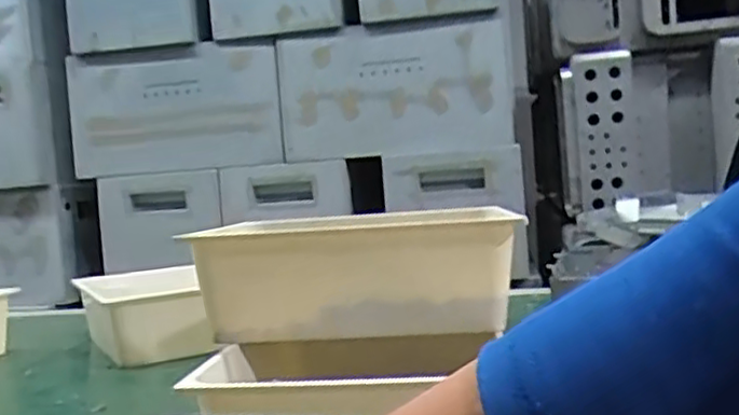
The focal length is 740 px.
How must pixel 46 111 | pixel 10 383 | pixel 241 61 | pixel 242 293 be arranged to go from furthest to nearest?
pixel 46 111
pixel 241 61
pixel 10 383
pixel 242 293

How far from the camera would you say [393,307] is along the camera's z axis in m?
0.719

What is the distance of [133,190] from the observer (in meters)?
1.635

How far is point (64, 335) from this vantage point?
140.4 cm

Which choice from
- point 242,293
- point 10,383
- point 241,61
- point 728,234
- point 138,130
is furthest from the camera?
point 138,130

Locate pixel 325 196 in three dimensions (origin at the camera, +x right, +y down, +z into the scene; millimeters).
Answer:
(-102, -25, 1695)

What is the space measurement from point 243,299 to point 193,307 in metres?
0.465

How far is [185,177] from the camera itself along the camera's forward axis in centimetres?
165.1

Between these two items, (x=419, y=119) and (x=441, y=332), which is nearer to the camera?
(x=441, y=332)

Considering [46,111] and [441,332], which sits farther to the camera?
[46,111]

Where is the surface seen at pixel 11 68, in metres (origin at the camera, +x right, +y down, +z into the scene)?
(-0.691, -0.268, 1.419)

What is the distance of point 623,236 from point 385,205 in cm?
75.9

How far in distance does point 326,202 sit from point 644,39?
0.769m

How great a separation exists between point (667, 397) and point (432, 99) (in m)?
1.386

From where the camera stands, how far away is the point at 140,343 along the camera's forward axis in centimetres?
115.7

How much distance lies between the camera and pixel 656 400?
191mm

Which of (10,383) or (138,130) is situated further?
(138,130)

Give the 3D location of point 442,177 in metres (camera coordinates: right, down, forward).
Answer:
(0.158, -0.065, 1.597)

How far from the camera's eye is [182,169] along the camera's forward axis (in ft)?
5.384

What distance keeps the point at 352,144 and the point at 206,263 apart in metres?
0.895

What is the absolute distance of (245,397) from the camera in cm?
59.3

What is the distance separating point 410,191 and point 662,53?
1.981ft

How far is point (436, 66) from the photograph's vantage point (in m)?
1.512
